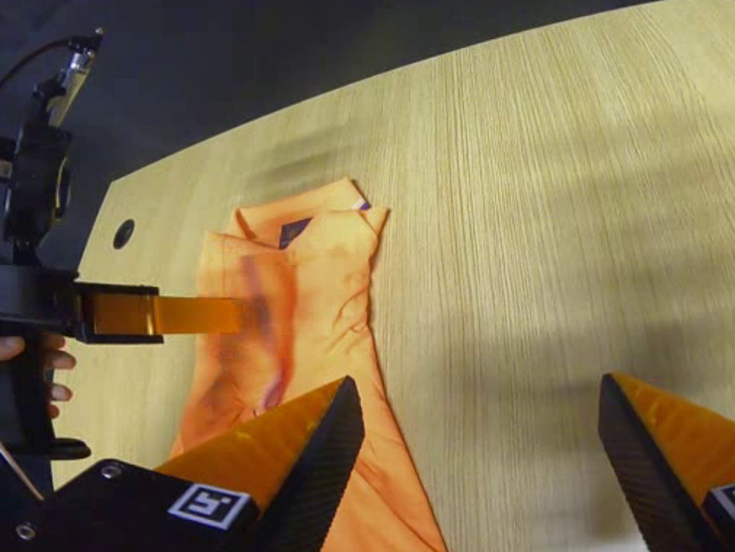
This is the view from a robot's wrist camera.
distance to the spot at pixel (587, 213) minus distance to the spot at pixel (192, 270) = -8 in.
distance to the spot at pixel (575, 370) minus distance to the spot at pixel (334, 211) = -6 in.
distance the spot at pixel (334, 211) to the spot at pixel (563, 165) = 8 in.
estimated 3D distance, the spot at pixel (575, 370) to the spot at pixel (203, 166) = 22 in.
